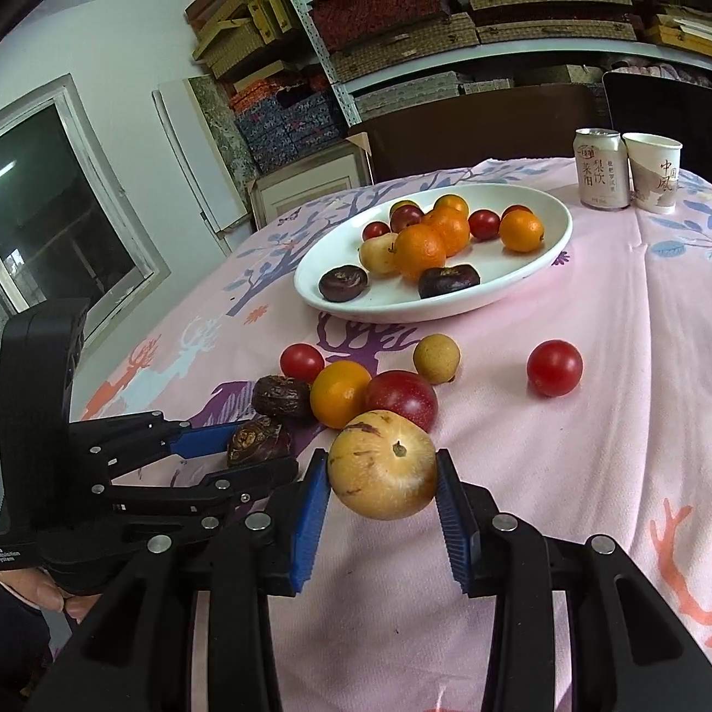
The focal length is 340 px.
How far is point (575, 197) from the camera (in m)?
0.32
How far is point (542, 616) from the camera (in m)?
0.04
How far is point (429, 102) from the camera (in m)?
0.89
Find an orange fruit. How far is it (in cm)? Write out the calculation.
Location: (339, 386)
Edge pixels: (331, 427), (346, 360)
Size in pixels = sqrt((346 - 331)^2 + (427 - 360)^2) = 69 px
Real size ≈ 3.9 cm
Depth = focal length * real size / size in pixels = 340 * 3.9 / 69 = 19.2 cm
